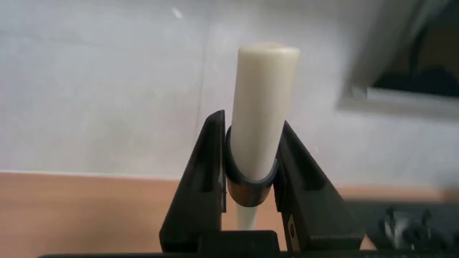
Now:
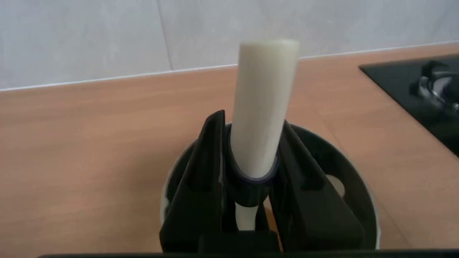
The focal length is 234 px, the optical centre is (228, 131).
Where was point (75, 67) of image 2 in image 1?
[107, 160]
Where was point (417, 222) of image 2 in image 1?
out of view
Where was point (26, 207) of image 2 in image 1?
out of view
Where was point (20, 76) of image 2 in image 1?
[60, 160]
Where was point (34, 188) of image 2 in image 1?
out of view
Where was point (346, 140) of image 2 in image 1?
out of view
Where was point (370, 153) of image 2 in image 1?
out of view
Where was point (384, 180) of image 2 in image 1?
out of view
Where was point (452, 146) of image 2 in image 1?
out of view
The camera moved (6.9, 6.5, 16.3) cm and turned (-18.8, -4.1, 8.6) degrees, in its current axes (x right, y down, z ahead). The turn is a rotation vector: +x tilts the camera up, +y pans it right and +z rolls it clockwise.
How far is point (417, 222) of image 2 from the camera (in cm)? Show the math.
In image 1: out of view, so can't triangulate
Depth by eye ≈ 36.1 cm
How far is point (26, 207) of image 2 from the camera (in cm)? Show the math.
In image 1: out of view, so can't triangulate
Depth by eye ≈ 35.5 cm
